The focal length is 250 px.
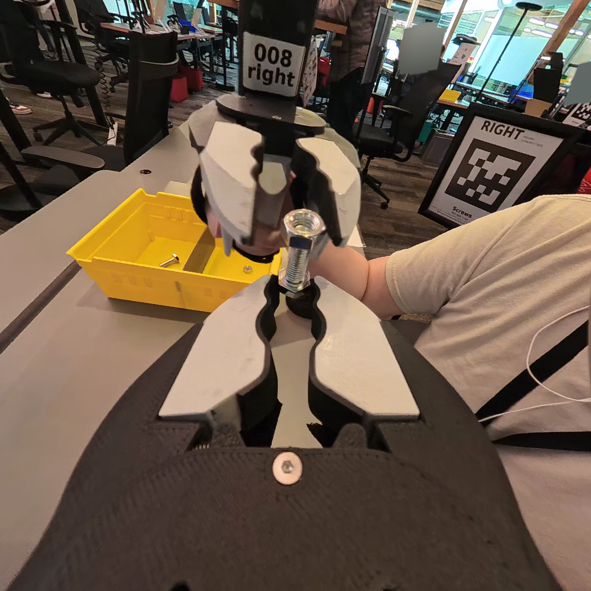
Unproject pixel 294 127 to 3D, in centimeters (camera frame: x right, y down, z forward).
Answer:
(-0.1, -10.5, 15.5)

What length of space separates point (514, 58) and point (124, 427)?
7.339 meters

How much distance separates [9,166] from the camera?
56.05 inches

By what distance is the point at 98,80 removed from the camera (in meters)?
2.076

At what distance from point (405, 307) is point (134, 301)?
448 millimetres

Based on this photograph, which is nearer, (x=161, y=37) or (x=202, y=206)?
(x=202, y=206)

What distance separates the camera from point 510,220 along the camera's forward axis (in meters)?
0.283

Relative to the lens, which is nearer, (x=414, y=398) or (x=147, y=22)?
(x=414, y=398)

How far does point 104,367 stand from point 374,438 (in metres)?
0.409

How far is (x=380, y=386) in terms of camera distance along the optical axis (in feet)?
0.231

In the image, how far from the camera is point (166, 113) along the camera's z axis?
120.5 cm

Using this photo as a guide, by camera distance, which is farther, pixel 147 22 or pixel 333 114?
pixel 147 22

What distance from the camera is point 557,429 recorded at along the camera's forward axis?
0.225 meters

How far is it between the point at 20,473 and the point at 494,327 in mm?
533

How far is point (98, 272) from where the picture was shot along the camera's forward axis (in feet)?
1.209

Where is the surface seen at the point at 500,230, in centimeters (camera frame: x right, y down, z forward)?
(23.8, -7.5, 28.7)

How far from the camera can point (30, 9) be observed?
192.3 centimetres

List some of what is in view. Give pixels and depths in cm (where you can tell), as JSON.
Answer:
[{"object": "yellow bin", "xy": [135, 281], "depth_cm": 38.1}, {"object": "small nut", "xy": [247, 269], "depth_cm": 52.3}, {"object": "grey table", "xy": [63, 351], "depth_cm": 35.3}, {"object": "small bolt", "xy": [170, 262]}, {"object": "hex nut", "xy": [304, 229], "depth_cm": 9.9}, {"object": "silver bolt", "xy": [296, 264], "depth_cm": 11.1}]
